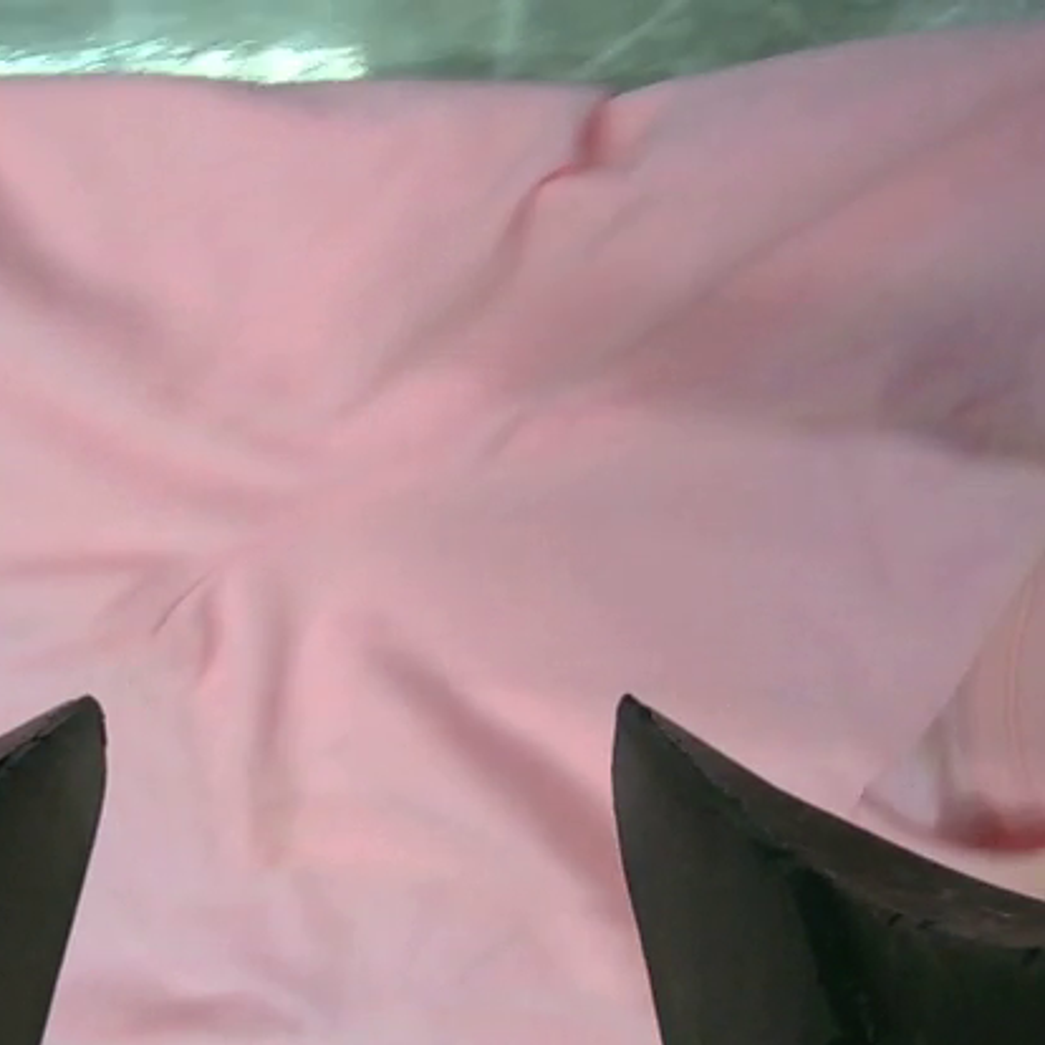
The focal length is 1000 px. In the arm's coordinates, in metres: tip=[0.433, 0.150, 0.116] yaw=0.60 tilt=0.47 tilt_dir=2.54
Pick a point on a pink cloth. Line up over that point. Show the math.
Pink cloth: pixel (359, 430)
Spot straight below the gripper: (445, 508)
Offset right in the image ≈ -0.021 m
Offset up in the image ≈ 0.018 m
Image right, in the arm's axes = (cos(yaw), sin(yaw)) = (cos(0.60), sin(0.60)) = (0.825, 0.565)
Image up, in the arm's axes = (-sin(yaw), cos(yaw)) = (-0.565, 0.825)
Move = offset right × image right + offset up × image up = -0.021 × (0.825, 0.565) + 0.018 × (-0.565, 0.825) = (-0.027, 0.003) m
Target = tip + move = (0.433, 0.150) + (-0.027, 0.003) = (0.406, 0.153) m
Distance to move = √((-0.027)² + 0.003²) = 0.027 m
Lined up before moving (within 0.02 m)? 0.027 ≥ 0.02, so no
